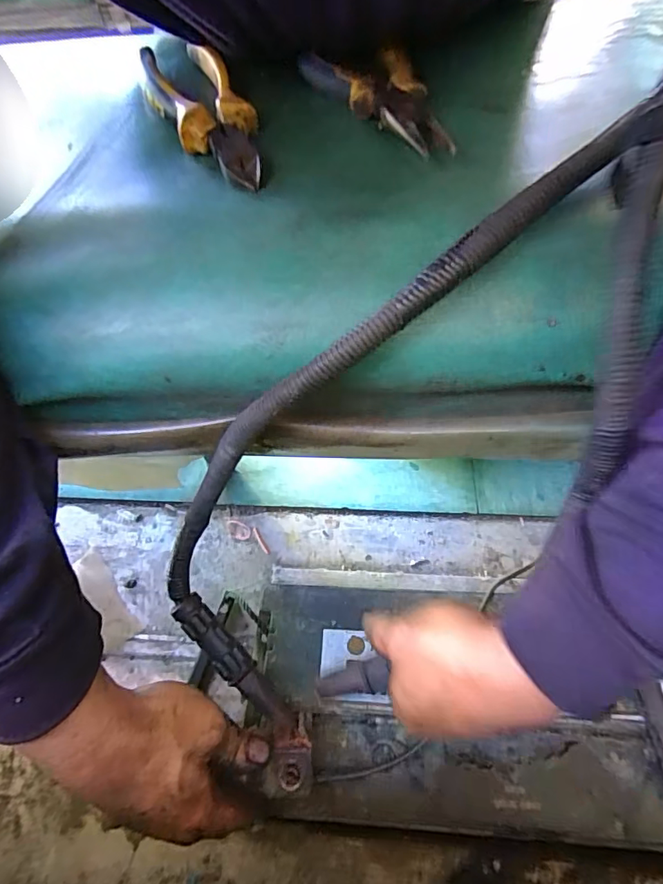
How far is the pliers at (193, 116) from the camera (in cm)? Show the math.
Edge pixels: (149, 47), (245, 189)
Real span across the line of sight ≈ 10.1 cm
Span in pixels = √((245 - 149)² + (189 - 47)²) = 171 px
Focal length ≈ 500 px
Depth = focal length × real span / span in pixels = 500 × 10.1 / 171 = 29.5 cm
